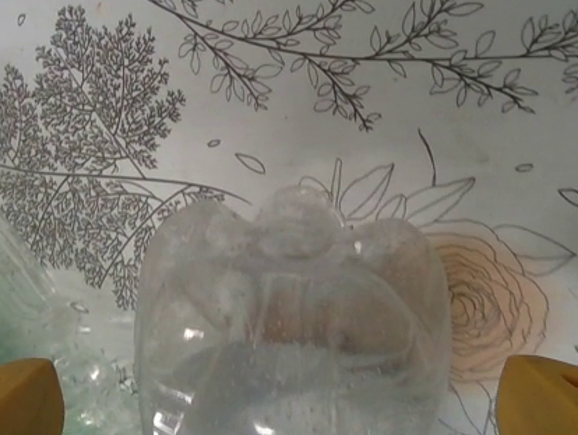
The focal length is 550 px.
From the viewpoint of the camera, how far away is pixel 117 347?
183mm

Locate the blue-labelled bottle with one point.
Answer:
(291, 333)

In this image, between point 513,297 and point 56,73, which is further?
point 56,73

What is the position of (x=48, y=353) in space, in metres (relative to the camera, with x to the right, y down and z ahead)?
(-0.088, 0.049, 0.200)

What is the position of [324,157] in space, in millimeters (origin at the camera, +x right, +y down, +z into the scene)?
(8, -14, 129)

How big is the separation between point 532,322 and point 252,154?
7.5cm

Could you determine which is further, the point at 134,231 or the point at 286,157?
the point at 134,231

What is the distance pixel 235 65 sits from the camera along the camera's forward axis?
13.0cm

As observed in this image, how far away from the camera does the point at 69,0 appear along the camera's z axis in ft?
0.472

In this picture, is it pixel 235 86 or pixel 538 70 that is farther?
pixel 235 86

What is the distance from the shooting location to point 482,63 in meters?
0.108

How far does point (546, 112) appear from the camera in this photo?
10.6 centimetres

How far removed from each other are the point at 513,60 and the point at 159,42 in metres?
0.084

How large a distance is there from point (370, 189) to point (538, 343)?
0.163 ft

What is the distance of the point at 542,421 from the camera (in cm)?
8.3

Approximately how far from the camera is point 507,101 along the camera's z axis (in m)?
0.109

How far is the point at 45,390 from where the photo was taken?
8.9 cm

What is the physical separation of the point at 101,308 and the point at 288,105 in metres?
0.098
